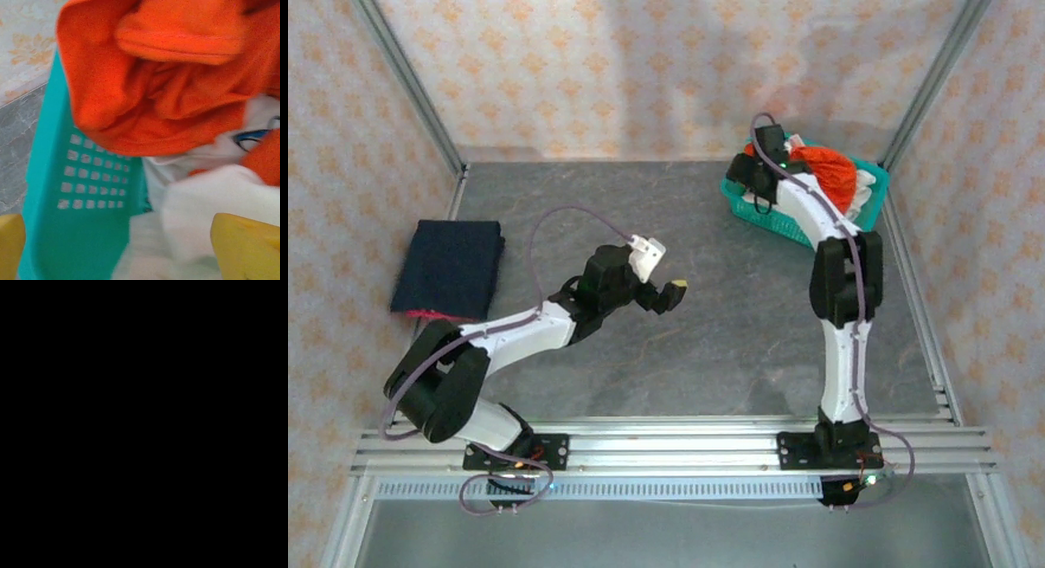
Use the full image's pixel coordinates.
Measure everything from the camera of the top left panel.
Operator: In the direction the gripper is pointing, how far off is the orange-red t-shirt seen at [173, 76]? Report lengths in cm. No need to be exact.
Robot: about 8 cm
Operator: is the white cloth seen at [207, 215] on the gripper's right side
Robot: yep
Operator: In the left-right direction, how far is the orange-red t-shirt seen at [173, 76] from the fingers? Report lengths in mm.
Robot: 36 mm right
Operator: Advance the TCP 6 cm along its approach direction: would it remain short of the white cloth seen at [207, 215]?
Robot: nope
